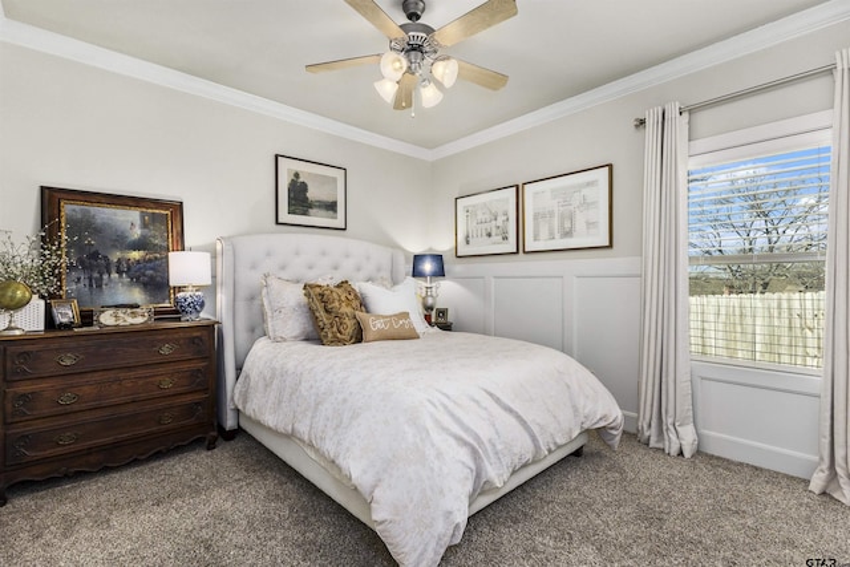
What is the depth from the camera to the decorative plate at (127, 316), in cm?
254.1
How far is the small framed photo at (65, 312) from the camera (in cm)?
239.1
